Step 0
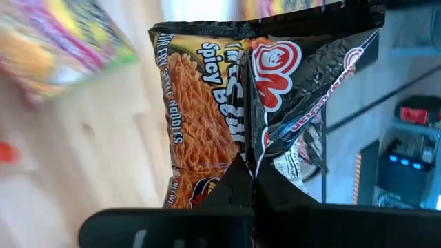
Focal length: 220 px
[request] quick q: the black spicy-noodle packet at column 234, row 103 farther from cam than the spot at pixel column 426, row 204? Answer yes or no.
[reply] no
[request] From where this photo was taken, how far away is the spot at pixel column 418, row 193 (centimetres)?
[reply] 248.0
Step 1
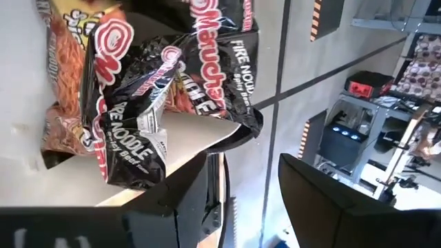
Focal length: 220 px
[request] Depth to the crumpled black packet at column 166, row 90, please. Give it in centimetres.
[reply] 14.6
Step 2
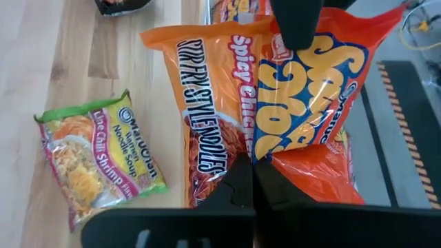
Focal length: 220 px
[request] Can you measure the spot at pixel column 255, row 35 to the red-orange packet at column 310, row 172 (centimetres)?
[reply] 7.2
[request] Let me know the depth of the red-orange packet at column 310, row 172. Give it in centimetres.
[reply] 10.7
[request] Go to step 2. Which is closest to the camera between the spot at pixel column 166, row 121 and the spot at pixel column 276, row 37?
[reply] spot at pixel column 276, row 37
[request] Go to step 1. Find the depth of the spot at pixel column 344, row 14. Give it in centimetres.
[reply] 212.0
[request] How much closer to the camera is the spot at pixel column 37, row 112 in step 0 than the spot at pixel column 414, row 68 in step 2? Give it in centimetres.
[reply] 187.7
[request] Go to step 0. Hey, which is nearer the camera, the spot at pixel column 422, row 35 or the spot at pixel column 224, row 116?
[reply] spot at pixel column 224, row 116
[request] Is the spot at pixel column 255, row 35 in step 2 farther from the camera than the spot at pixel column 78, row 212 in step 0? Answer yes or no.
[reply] no
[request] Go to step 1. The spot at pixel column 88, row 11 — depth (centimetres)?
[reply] 12.6
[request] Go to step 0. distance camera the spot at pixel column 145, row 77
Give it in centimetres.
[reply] 27.5
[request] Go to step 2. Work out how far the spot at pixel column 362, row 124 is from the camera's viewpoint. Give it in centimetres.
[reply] 167.4
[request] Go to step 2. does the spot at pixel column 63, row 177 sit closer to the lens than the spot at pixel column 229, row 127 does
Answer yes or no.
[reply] no
